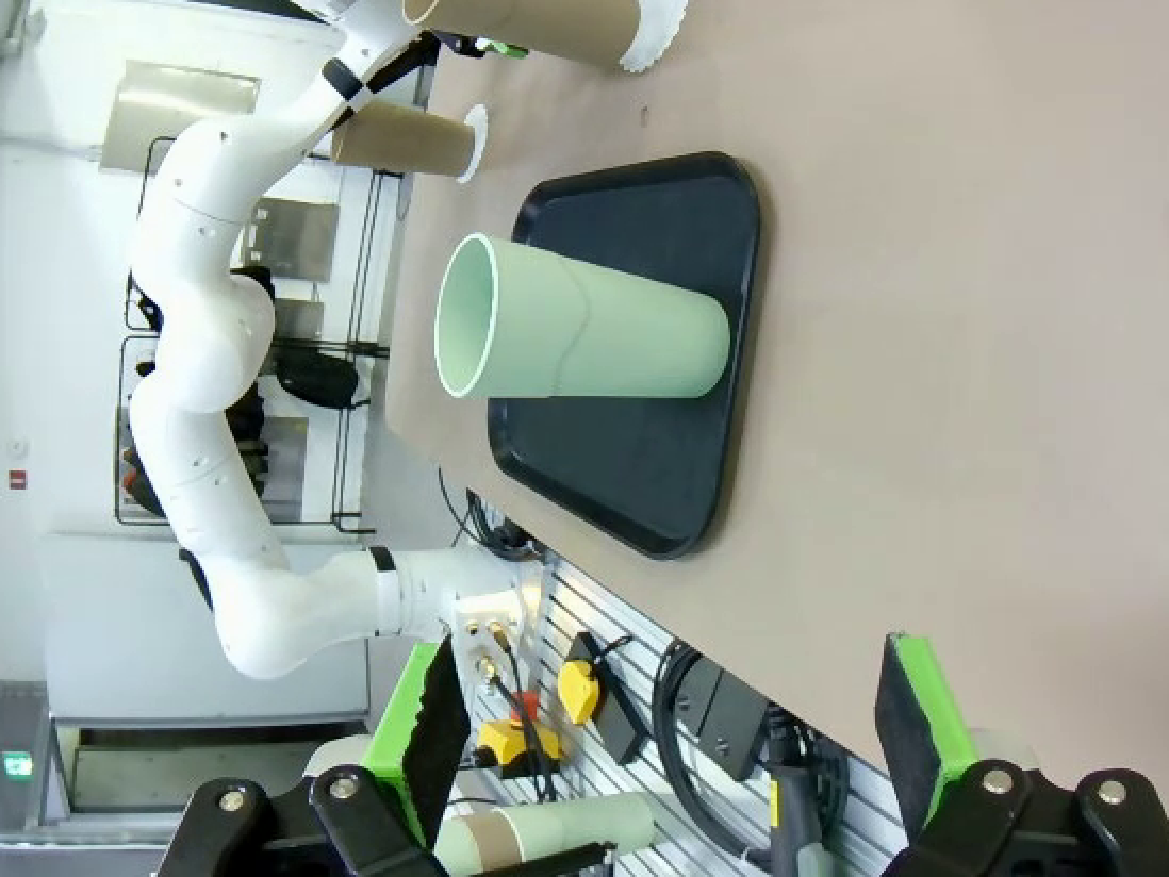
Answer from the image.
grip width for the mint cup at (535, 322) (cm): 7.2
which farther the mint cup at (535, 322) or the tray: tray
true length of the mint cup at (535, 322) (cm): 17.0
